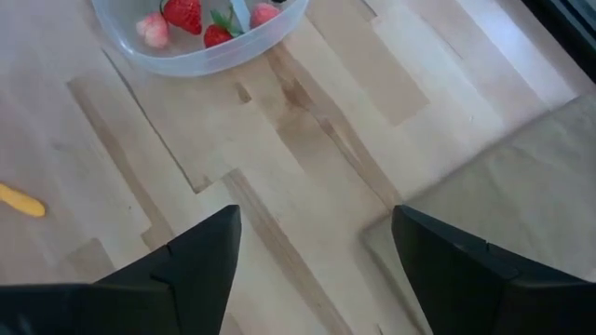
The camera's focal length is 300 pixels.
Query: How far sideways, vertically and forward or back is the red strawberry located at (177, 15) from the tool tip, in mm? Return JSON. Use signs: + is left and down and forward.
Result: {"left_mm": 113, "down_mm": -88, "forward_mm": 190}
